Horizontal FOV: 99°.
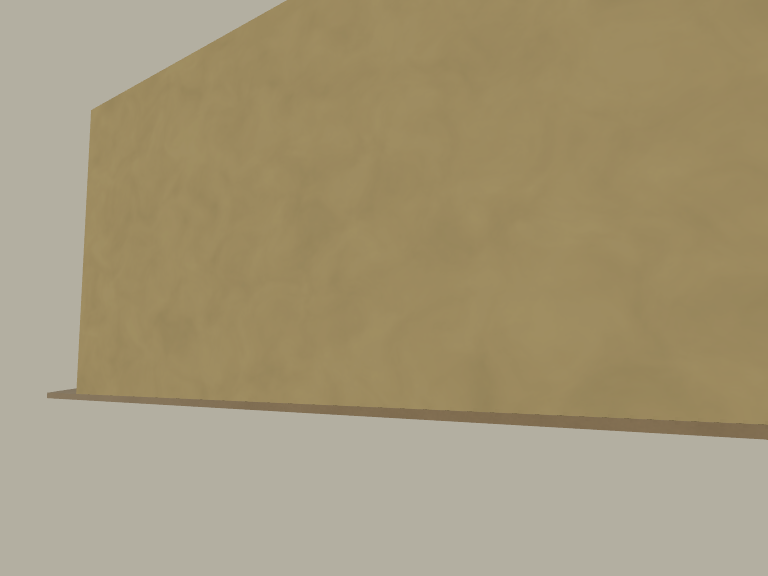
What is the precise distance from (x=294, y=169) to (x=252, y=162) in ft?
1.256

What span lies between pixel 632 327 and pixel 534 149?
0.886 meters

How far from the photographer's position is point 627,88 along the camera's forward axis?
1.413 meters

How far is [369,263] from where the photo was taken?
1844 mm

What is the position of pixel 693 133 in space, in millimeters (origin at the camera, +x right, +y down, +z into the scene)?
(1225, -612, 1309)

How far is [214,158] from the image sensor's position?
244.3 centimetres

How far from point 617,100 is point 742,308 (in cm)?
95.8

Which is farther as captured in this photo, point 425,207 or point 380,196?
point 380,196

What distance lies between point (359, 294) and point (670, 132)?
5.074 feet

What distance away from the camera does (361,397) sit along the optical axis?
5.879ft

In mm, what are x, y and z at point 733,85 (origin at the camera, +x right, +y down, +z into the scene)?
(1345, -779, 1272)

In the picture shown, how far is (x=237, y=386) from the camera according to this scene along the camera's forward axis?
2158 mm

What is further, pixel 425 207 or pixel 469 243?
pixel 425 207

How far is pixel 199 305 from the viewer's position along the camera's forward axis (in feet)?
7.777

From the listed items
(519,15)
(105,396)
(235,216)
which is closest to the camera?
(519,15)

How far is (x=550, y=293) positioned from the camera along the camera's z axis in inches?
57.65

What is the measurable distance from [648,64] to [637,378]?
130.6 centimetres

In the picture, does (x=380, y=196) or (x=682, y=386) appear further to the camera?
(x=380, y=196)

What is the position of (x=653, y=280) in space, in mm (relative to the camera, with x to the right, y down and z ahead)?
(1076, -30, 1319)

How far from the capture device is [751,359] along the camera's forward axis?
1.185 meters

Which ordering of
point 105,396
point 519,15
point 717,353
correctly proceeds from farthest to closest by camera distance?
point 105,396 → point 519,15 → point 717,353

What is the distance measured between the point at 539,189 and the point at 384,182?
2.614 ft

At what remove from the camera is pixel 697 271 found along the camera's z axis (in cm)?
126.7
